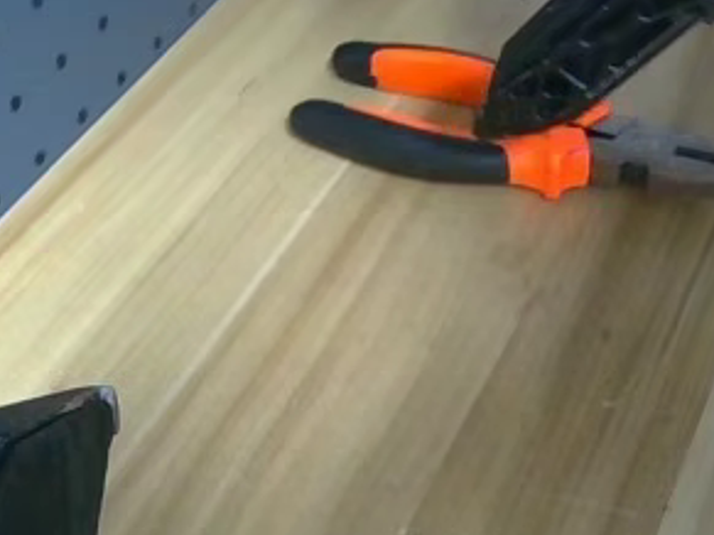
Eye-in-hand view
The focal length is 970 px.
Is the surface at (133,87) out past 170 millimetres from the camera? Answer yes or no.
Yes
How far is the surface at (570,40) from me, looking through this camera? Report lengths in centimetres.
Its depth is about 29.2 centimetres.
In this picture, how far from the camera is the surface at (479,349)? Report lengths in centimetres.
Approximately 28.3 centimetres.
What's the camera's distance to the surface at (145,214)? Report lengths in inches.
I'd say 13.1 inches.
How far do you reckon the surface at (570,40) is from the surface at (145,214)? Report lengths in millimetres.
Approximately 150 millimetres.
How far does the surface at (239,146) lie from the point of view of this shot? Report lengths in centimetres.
Its depth is about 35.0 centimetres.
